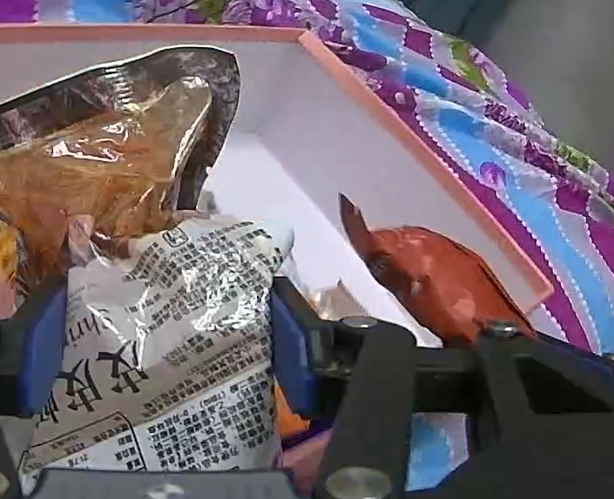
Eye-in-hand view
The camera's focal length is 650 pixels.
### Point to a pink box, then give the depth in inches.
(374,134), 20 inches

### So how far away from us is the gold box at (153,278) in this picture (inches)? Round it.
I can't spot any gold box.

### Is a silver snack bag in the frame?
yes

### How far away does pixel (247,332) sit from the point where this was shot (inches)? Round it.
~6 inches

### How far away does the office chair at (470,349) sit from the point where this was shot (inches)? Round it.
I can't answer that: there isn't an office chair in the photo.

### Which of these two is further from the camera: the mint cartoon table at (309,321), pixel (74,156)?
I can't tell, because I don't see any mint cartoon table.

